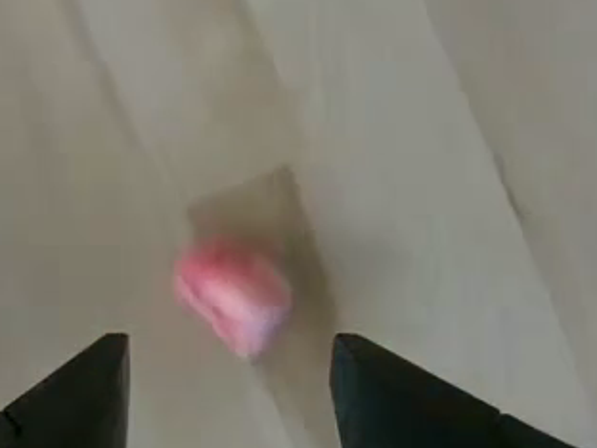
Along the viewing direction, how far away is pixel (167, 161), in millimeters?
about 164 mm
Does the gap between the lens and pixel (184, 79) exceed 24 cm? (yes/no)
no
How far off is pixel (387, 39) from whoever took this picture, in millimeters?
about 175 mm
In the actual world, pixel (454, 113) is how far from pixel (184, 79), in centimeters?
about 7 cm
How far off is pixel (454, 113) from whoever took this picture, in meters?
about 0.18 m
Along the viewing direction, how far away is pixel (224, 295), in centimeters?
about 15 cm
